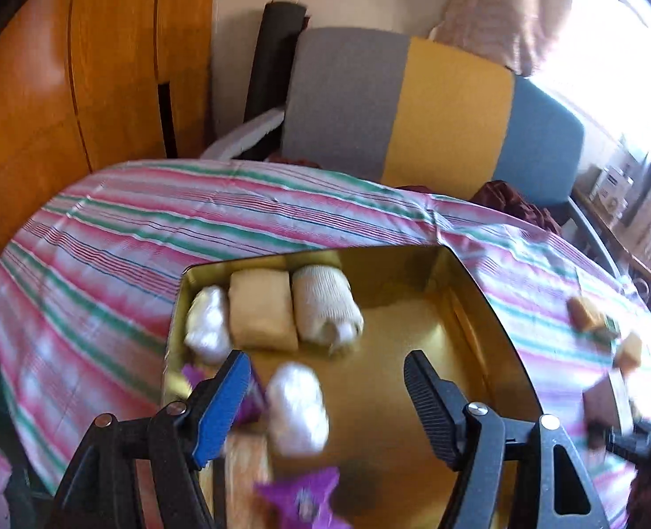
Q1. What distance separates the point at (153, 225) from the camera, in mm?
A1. 342 mm.

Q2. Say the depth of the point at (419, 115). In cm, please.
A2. 74.4 cm.

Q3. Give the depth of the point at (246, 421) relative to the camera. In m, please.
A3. 0.169 m.

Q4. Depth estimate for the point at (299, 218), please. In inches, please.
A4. 14.5 in.

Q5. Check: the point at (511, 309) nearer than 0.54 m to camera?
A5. Yes.

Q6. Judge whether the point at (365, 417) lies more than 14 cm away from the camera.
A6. Yes.

